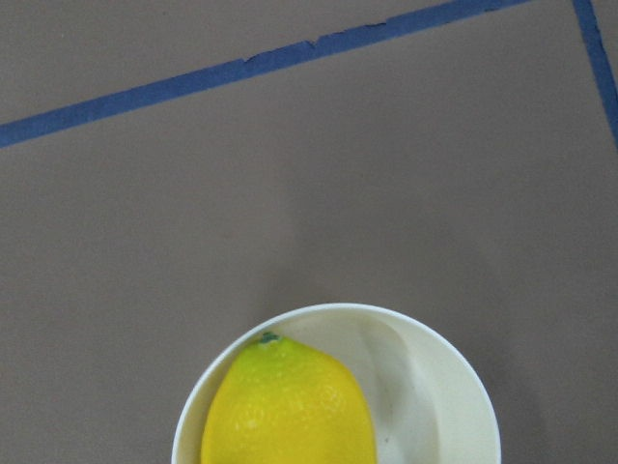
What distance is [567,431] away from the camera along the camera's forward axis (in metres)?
0.211

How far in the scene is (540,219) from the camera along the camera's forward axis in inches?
8.46

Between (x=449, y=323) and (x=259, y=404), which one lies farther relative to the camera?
(x=449, y=323)

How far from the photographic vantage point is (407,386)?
197mm

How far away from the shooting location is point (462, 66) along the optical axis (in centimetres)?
21.6

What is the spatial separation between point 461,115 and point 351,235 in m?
0.078

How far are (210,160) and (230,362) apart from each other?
0.093 meters

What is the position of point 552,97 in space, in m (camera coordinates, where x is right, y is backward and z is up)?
(0.119, -0.218, 0.067)

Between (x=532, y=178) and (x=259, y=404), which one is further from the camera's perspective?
(x=532, y=178)

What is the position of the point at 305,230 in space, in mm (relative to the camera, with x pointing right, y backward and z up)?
(-2, -214, 2)

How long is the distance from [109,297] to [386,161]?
0.474 ft

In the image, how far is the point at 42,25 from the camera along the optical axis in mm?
206

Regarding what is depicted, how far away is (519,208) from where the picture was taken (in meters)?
0.215

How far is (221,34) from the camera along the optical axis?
21.1cm

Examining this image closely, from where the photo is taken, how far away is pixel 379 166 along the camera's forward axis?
21.4cm

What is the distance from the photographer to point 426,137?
0.215 metres

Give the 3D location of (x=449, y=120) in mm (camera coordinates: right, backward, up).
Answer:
(67, -215, 54)

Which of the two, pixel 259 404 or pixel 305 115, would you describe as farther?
pixel 305 115

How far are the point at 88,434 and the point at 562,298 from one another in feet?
0.761

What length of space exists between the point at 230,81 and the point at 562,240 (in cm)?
17.6

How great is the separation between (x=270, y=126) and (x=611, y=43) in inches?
6.81
